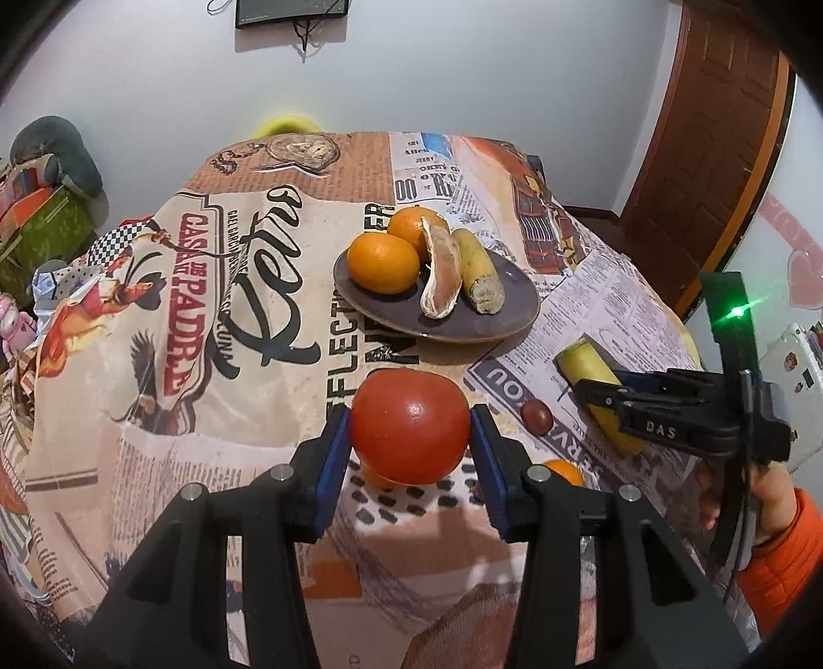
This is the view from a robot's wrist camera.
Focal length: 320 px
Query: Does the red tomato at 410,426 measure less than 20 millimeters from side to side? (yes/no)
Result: No
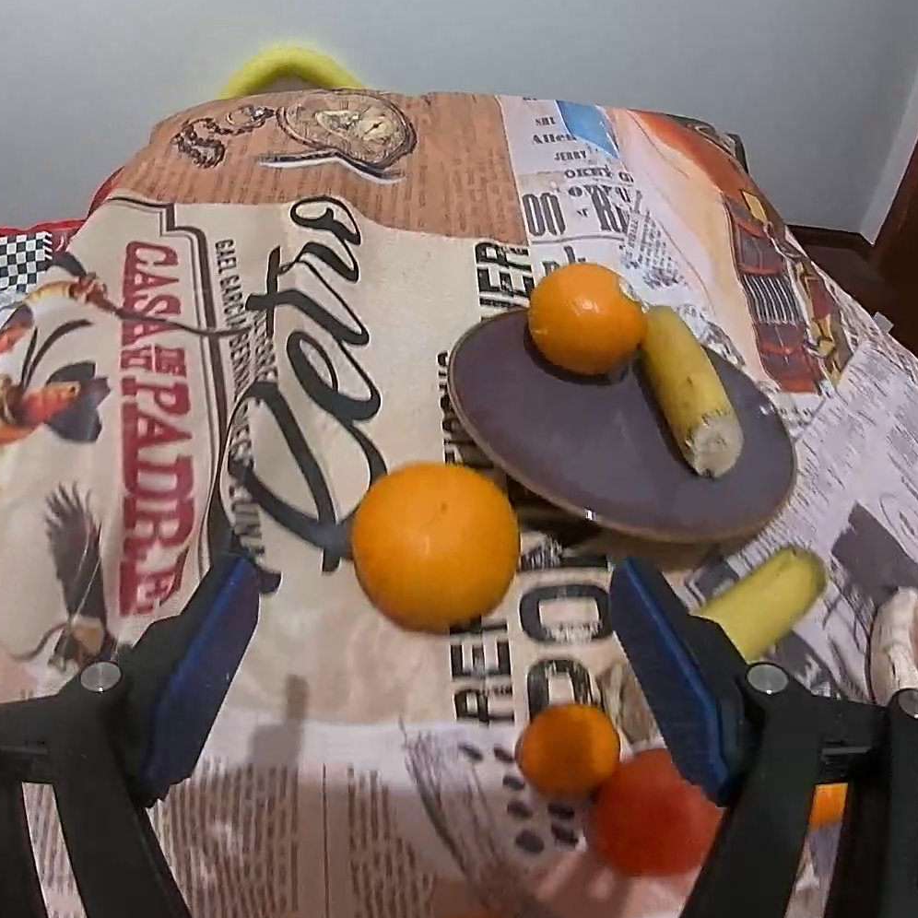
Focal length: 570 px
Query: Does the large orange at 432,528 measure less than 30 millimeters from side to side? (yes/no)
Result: No
